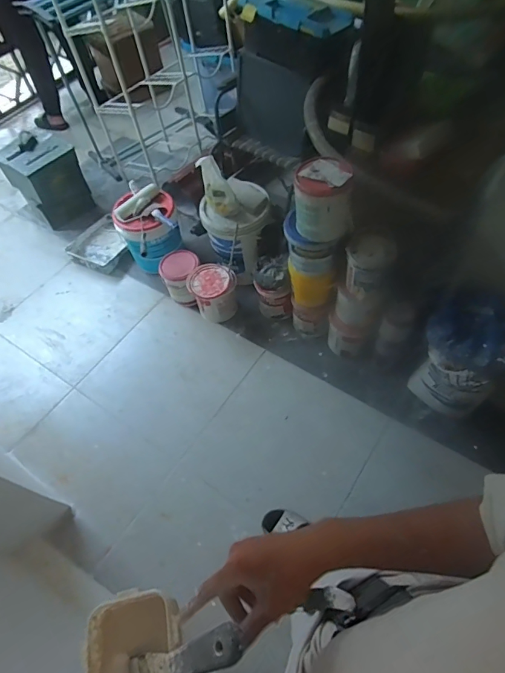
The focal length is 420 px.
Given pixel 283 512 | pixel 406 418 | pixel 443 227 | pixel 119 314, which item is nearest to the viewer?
pixel 443 227

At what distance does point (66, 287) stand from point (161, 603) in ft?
6.517

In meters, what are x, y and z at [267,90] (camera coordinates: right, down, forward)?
(0.066, -1.062, 1.829)

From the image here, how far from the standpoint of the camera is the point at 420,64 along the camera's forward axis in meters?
1.413

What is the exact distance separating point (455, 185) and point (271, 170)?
1297 millimetres

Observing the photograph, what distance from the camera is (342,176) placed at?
4.304ft

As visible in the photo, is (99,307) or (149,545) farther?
(99,307)

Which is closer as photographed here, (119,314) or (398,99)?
(398,99)

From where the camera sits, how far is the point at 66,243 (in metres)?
2.316

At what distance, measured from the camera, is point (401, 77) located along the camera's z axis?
1.372 meters

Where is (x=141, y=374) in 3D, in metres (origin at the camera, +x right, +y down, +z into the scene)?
(-0.484, 0.169, 1.875)

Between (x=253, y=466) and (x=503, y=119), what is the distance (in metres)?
1.430

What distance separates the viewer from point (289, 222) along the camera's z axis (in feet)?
4.767

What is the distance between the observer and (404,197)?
1332mm

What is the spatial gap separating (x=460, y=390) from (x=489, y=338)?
8.10 inches

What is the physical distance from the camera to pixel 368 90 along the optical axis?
1.372m

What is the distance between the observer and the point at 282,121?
6.212ft

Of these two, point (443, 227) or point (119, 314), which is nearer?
point (443, 227)

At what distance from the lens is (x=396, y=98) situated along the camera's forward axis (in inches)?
54.71

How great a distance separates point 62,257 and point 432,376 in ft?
6.236

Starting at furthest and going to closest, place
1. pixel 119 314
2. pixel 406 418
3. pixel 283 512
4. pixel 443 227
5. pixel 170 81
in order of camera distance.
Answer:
pixel 170 81, pixel 119 314, pixel 406 418, pixel 283 512, pixel 443 227

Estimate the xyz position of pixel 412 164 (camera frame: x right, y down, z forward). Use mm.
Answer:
(544, -588, 1423)

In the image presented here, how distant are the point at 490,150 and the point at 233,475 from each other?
1.424m
